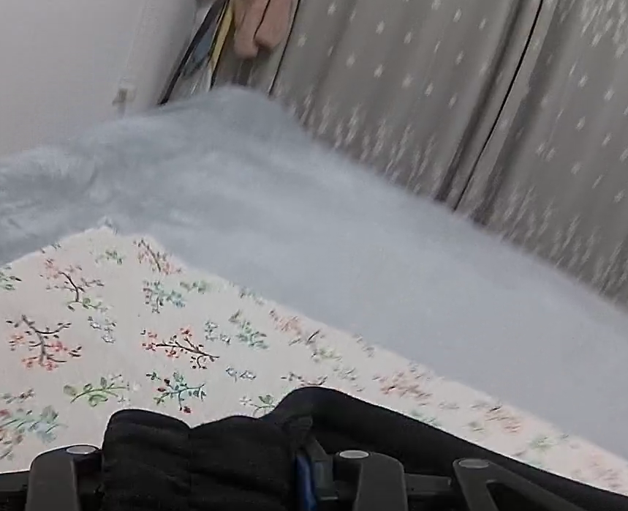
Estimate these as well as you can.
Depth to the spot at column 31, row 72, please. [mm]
Looks like 1327 millimetres.

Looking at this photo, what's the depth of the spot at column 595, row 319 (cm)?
The depth is 101.5 centimetres.

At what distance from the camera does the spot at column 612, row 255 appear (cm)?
Somewhere near 199.7 centimetres.

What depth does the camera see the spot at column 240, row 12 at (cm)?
The depth is 196.8 centimetres.

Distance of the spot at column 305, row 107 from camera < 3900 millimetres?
yes

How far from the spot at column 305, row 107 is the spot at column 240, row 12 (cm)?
approx 46.4 centimetres

